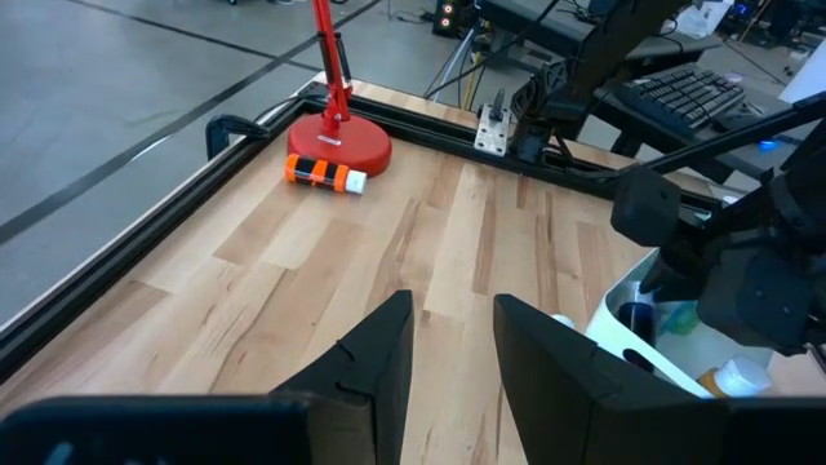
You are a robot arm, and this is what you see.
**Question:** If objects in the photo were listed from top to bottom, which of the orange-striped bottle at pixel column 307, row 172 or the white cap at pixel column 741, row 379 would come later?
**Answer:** the white cap

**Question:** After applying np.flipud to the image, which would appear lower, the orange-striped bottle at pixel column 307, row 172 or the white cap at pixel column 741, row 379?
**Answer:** the orange-striped bottle

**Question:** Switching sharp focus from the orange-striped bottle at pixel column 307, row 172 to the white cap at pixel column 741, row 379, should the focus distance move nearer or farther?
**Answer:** nearer

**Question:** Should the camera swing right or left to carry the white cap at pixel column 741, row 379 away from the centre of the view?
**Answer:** left

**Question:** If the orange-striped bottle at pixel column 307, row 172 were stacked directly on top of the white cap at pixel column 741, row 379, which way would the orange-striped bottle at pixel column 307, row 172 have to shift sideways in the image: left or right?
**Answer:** right

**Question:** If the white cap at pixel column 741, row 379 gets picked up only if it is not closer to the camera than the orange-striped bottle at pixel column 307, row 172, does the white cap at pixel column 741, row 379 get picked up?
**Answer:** no

